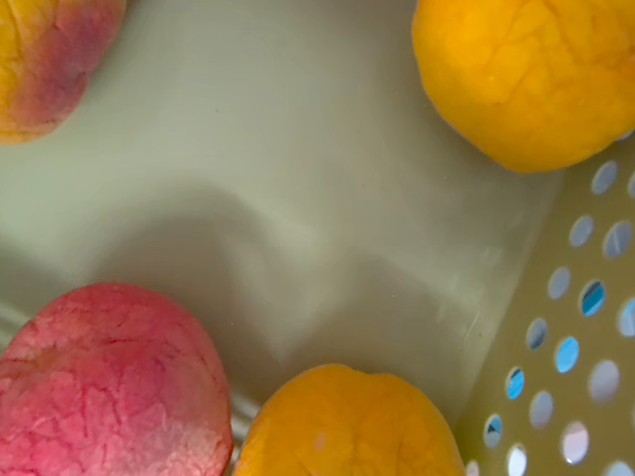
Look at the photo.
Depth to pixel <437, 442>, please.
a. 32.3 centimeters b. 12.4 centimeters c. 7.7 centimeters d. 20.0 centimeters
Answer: b.
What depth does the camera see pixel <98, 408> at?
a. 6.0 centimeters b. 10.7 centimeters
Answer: b.
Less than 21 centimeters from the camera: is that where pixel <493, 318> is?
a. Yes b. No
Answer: a.
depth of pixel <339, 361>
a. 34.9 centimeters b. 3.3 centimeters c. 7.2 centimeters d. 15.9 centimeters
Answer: d.
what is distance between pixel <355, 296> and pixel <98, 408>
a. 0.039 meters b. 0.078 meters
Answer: b.
